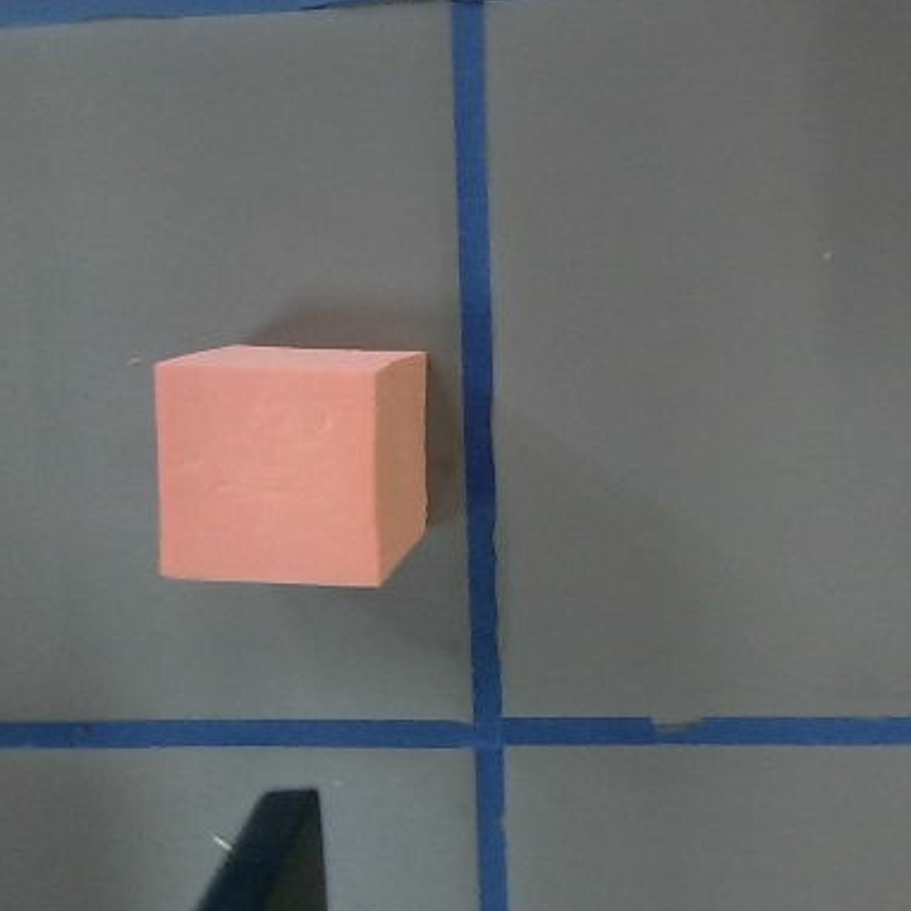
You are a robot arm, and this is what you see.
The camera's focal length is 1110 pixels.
**What side-to-side motion aligns the claw with the orange block at pixel [288, 448]?**
From here, 0.088 metres to the left.

**Operator here: in the gripper camera, should I jog up or down to aim at the orange block at pixel [288, 448]?**
Should be up.

**Along the approach direction, how far must the gripper still advance to reach the orange block at pixel [288, 448]?**
Approximately 0.135 metres.

